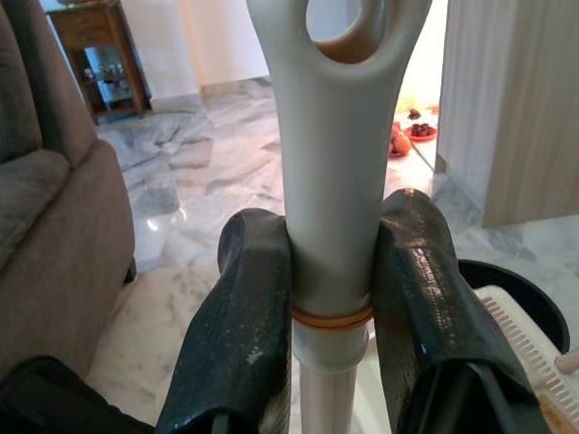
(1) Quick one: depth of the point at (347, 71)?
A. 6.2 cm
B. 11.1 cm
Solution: A
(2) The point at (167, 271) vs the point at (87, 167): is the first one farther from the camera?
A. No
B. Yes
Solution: B
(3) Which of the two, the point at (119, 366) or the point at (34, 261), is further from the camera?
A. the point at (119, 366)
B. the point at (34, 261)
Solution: A
